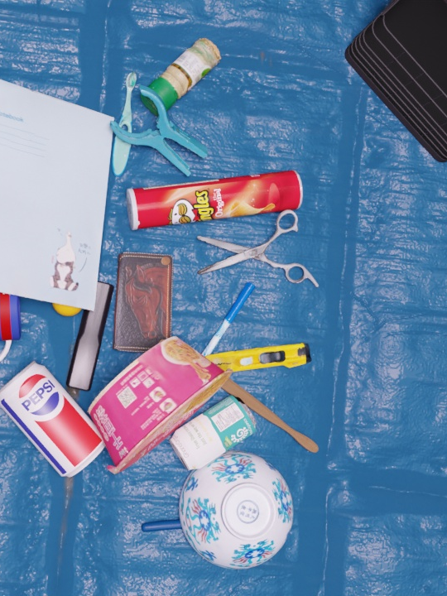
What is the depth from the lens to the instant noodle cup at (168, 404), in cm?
88.2
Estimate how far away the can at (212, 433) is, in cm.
93.8
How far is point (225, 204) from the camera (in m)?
0.93
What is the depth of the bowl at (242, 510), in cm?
91.6
